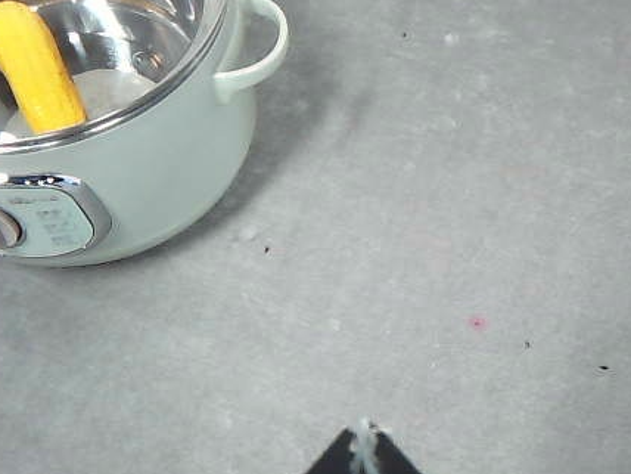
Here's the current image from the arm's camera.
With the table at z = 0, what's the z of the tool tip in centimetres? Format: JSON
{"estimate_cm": 28.6}
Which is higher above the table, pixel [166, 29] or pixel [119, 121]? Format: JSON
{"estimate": "pixel [119, 121]"}
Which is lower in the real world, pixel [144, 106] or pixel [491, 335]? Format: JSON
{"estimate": "pixel [491, 335]"}
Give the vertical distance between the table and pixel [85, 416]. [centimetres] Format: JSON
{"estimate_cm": 0.0}
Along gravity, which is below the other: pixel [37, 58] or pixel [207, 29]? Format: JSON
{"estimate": "pixel [37, 58]"}
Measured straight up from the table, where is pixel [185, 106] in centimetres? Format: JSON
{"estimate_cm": 11.8}
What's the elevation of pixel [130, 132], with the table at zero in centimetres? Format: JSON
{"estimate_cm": 12.6}
